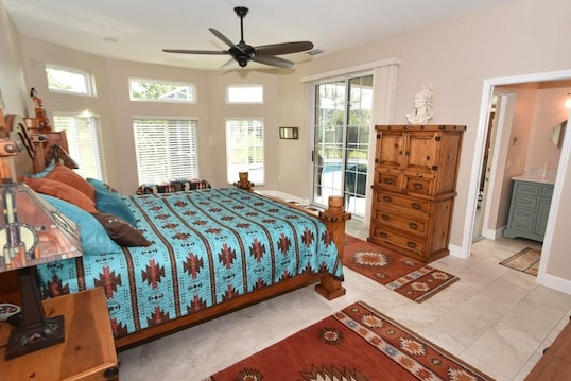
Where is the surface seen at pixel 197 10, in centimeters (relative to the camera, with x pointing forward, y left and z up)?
(323, 96, 199)

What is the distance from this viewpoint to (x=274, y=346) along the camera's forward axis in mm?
2173

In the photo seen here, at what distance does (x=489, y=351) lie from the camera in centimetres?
212

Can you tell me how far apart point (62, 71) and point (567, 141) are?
670 centimetres

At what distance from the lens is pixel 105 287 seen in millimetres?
1787

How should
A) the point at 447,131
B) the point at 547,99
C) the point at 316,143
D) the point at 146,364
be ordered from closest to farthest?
the point at 146,364 → the point at 447,131 → the point at 547,99 → the point at 316,143

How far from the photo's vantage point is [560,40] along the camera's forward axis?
268 centimetres

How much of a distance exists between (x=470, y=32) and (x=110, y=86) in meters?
5.86

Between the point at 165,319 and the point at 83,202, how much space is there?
3.37 feet

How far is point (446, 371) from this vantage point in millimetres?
1934

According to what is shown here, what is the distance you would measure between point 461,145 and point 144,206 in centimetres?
377

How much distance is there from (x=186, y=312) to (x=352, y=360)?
48.3 inches

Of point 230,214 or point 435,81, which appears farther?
point 435,81

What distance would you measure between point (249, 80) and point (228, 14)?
10.2 feet

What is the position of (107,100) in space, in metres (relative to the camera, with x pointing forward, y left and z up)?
(5.49, 3.32, 1.69)

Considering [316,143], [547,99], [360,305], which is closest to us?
[360,305]

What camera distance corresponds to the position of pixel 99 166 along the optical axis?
535 centimetres

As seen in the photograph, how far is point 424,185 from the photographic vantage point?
3.47 meters

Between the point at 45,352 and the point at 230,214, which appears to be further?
the point at 230,214

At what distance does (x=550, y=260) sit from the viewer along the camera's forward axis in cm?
295

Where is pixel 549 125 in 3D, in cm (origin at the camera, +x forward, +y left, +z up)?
(399, -367, 90)

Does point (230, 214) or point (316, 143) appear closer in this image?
point (230, 214)

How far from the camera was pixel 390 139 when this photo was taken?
3.81 meters
